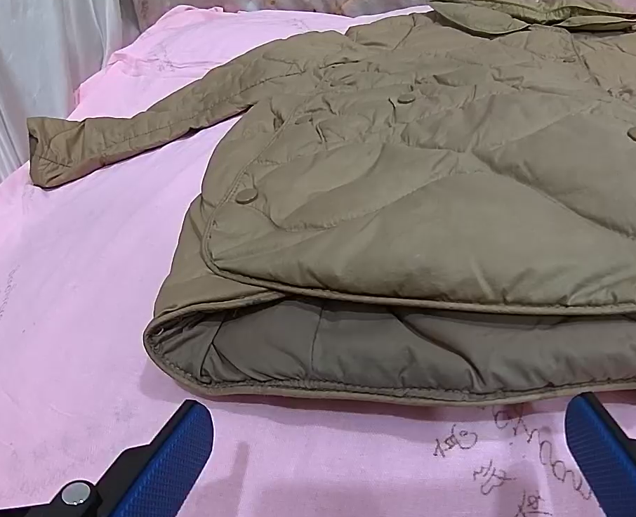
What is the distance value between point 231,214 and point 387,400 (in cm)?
12.8

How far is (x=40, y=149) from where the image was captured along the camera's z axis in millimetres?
408

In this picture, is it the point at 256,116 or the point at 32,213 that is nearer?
the point at 256,116

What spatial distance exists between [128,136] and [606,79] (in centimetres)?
48.4

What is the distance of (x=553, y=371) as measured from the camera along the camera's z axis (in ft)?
0.43

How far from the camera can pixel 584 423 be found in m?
0.09

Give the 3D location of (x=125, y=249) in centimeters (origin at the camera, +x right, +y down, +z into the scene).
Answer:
(-13.2, -0.7, 27.3)

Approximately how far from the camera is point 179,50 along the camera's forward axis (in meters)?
0.59

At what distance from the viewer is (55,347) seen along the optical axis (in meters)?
0.22

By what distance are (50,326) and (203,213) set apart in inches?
5.00

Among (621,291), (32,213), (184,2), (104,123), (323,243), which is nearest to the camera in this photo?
(621,291)

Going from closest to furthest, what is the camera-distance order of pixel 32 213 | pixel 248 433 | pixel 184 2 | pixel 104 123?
pixel 248 433
pixel 32 213
pixel 104 123
pixel 184 2

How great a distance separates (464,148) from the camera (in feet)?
0.72

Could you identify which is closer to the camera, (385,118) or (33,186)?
(385,118)

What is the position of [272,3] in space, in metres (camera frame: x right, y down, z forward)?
(-0.100, -0.471, 0.705)

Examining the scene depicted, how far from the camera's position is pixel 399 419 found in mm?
157

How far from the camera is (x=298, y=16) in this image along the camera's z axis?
0.64 m

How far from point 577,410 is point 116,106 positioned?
0.63 m

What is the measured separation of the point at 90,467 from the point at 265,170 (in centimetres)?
18.7

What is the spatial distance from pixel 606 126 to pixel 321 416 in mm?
212

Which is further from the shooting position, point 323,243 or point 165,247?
point 165,247

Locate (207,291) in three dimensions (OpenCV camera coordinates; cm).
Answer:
(-4.8, 1.4, 18.2)

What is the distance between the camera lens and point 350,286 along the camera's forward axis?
178 millimetres
